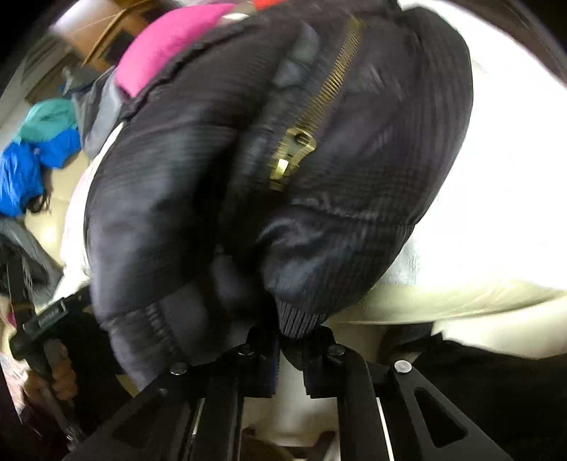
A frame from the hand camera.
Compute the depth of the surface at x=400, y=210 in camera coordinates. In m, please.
0.076 metres
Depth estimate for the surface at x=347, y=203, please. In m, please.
0.080 metres
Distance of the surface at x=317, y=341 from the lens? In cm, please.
8.5 centimetres
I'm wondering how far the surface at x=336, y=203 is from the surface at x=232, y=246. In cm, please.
5.1 centimetres
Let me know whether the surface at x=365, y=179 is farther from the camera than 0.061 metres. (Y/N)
Y
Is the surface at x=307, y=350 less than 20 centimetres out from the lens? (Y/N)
Y
